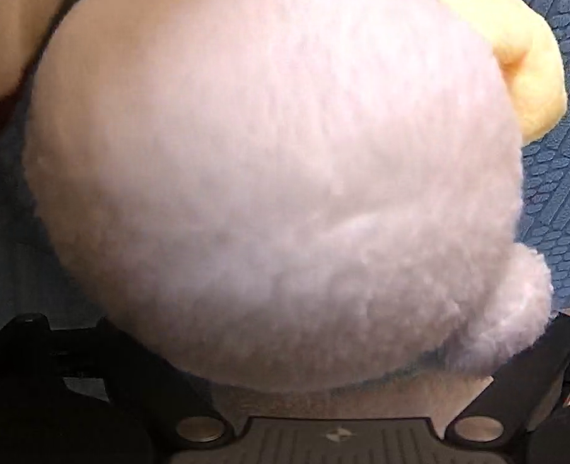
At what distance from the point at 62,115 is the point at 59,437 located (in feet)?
0.177

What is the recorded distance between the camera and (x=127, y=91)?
73 mm

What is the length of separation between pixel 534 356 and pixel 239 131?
0.223 ft

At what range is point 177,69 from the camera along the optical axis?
0.071 metres

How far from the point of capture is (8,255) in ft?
0.490

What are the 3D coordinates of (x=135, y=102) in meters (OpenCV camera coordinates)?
(-0.025, -0.020, 0.073)

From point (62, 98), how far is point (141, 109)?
0.73 inches

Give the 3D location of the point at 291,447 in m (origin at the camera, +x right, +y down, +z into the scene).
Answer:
(0.000, 0.030, 0.062)

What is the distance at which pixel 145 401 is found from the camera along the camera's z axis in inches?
2.89

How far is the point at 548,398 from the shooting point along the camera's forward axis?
0.229 feet

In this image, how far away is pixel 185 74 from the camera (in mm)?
71

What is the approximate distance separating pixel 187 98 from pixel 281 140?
16 mm

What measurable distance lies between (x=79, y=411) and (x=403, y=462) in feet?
0.162

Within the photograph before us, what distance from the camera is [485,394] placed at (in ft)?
0.232

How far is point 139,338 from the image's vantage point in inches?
3.68

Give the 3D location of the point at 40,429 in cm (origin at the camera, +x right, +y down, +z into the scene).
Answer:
(-3.8, 3.1, 6.2)

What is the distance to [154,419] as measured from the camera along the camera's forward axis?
2.74 inches
